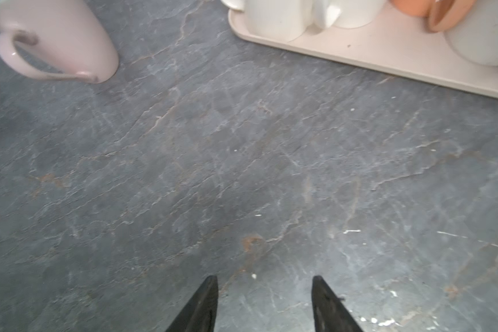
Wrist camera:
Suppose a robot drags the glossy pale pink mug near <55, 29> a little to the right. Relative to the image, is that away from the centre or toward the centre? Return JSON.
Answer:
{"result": "toward the centre"}
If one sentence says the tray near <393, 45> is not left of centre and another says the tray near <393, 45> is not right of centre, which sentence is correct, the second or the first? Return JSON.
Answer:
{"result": "the first"}
